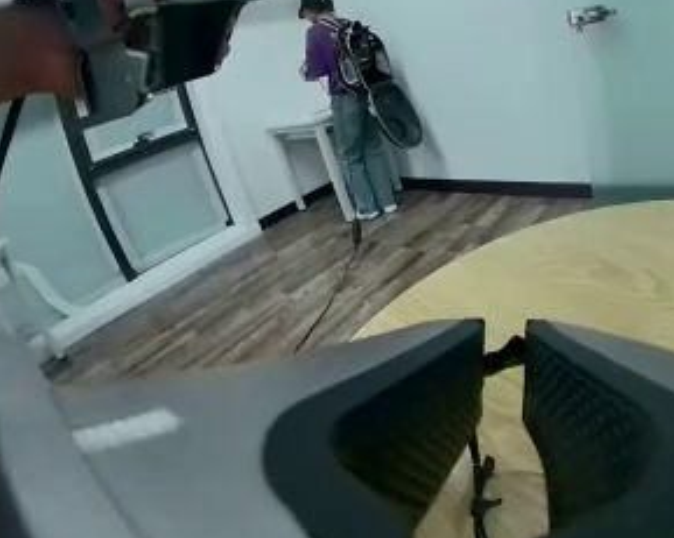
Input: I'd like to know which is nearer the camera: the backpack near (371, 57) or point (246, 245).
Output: backpack near (371, 57)
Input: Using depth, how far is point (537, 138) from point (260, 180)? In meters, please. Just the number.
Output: 2.24
